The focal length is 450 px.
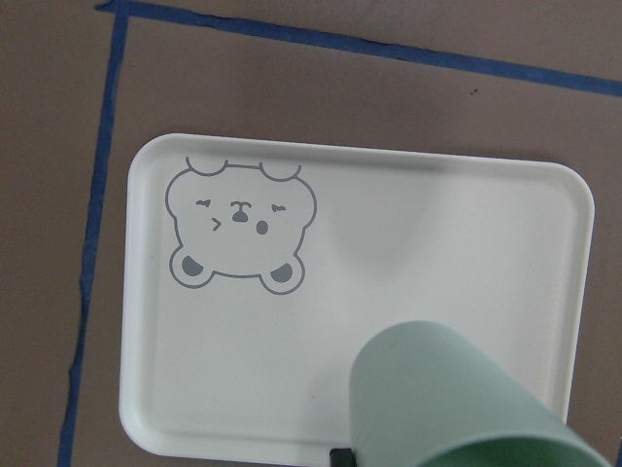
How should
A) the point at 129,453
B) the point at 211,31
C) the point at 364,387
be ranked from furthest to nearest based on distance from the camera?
the point at 129,453, the point at 211,31, the point at 364,387

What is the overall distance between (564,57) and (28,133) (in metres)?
0.368

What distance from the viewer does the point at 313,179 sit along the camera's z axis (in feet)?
1.011

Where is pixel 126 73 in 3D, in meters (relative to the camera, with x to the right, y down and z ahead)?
(-0.125, -0.107, 0.303)

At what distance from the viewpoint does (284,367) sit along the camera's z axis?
0.319m

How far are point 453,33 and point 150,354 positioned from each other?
30.3 cm

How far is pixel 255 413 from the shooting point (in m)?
0.321

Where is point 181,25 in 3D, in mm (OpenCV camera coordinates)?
(-88, -138, 301)

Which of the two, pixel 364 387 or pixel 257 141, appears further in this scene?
pixel 257 141

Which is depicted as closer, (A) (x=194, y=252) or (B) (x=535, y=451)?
(B) (x=535, y=451)

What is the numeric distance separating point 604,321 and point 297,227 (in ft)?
0.748

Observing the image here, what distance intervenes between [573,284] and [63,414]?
1.232 ft

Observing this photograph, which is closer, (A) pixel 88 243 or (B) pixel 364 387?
(B) pixel 364 387

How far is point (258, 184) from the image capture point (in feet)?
1.011

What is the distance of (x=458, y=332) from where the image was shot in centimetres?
31.6

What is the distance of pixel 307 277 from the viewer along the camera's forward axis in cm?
31.4

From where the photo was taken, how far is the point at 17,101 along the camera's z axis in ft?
1.001

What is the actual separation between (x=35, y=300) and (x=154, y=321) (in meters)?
0.086

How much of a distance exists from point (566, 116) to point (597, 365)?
0.178 metres

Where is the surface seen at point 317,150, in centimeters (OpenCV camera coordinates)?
(0.3, -5.5, 30.2)

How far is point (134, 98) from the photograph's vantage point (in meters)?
0.305

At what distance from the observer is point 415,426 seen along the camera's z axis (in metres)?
0.133

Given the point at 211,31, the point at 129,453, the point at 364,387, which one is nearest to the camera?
the point at 364,387
